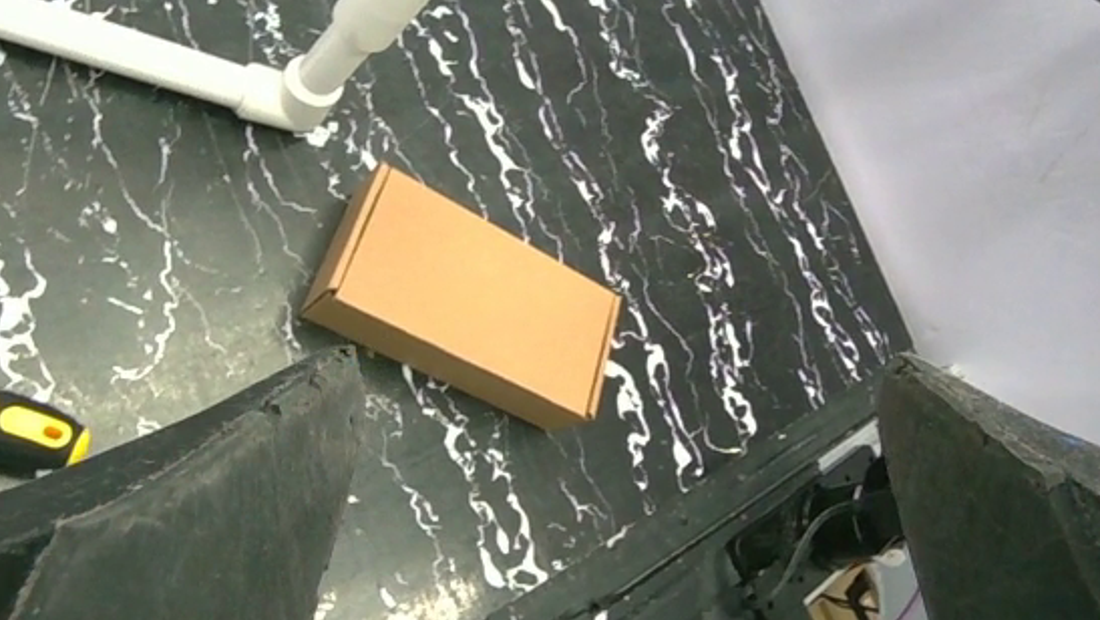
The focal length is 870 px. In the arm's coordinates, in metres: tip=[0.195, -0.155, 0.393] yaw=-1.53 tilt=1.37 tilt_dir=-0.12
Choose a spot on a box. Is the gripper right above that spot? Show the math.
Box: at (437, 288)
Where the gripper would land: (140, 560)
Gap right in the picture ≈ 0.115 m
Gap up in the picture ≈ 0.156 m
Picture right, in the arm's axes = (cos(yaw), sin(yaw)) = (cos(-1.53), sin(-1.53)) = (0.041, -0.999)
Picture up, in the arm's axes = (-sin(yaw), cos(yaw)) = (0.999, 0.041)
Move = gap right · picture right + gap up · picture up = 0.115 · (0.041, -0.999) + 0.156 · (0.999, 0.041) = (0.161, -0.108) m
Target = tip + move = (0.195, -0.155) + (0.161, -0.108) = (0.356, -0.263) m
Length of the move = √(0.161² + (-0.108)²) = 0.194 m
Lined up (within 0.02 m)? 0.194 ≥ 0.02, so no
